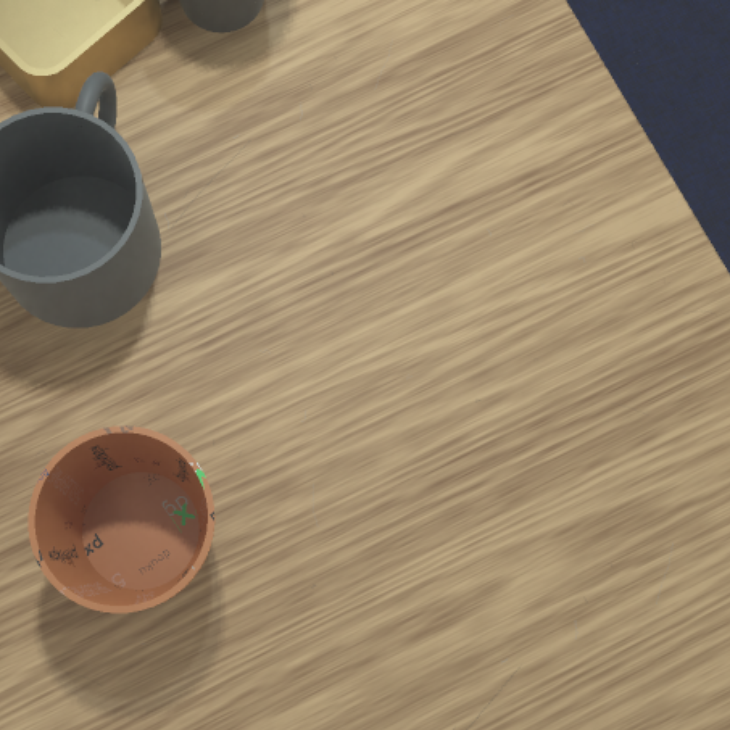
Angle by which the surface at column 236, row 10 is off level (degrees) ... 84 deg
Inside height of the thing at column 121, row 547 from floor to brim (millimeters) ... 70 mm
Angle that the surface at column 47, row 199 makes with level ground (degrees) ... 0 deg
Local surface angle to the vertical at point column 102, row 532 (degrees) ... 90 deg
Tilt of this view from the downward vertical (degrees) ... 14 deg
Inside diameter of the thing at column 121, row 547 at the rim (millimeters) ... 80 mm
